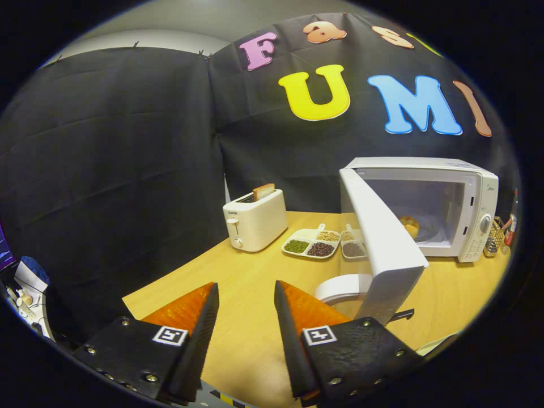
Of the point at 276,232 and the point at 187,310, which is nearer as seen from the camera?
the point at 187,310

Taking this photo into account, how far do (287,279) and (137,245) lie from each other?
626 millimetres

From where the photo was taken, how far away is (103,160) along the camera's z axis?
1.529 feet

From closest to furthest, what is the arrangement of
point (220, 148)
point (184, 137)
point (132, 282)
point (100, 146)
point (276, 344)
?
point (276, 344), point (100, 146), point (132, 282), point (184, 137), point (220, 148)

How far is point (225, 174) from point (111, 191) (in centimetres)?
60.4

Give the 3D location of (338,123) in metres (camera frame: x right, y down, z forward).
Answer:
(0.267, -0.358, 0.634)

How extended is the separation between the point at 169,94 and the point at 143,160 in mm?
410

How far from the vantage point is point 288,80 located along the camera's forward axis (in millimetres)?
650

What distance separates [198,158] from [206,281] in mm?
653

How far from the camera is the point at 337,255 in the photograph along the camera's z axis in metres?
0.441

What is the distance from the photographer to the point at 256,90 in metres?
0.734

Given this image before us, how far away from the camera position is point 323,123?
2.171 feet

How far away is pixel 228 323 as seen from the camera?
273 mm

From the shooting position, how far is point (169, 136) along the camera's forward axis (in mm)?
685

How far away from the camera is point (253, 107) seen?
0.775 m

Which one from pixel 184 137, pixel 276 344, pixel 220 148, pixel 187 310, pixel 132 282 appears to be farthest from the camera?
pixel 220 148

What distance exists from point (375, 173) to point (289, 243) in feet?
1.095

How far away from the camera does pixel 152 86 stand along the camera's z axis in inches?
21.93

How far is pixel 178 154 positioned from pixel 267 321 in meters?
0.795

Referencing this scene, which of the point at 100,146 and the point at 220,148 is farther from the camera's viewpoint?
the point at 220,148

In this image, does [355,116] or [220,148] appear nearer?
[355,116]

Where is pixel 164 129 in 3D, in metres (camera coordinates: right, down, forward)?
(-0.463, -0.389, 0.659)

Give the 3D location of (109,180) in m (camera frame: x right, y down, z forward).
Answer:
(-0.610, -0.114, 0.498)
